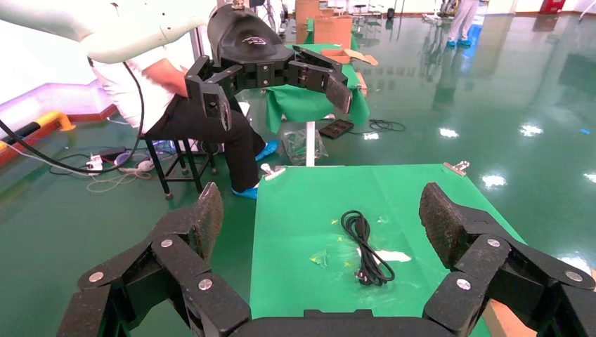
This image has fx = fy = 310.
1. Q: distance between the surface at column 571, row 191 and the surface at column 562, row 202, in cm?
~17.5 cm
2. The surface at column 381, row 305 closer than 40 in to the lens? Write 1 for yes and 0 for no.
1
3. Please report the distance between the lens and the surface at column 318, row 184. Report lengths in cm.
Roughly 85.4 cm from the viewpoint.
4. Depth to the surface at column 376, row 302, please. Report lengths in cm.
Looks like 56.1 cm.
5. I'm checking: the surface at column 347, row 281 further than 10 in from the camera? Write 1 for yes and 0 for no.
1
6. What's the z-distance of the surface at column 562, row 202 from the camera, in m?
The camera is 2.004 m from the surface at column 562, row 202.
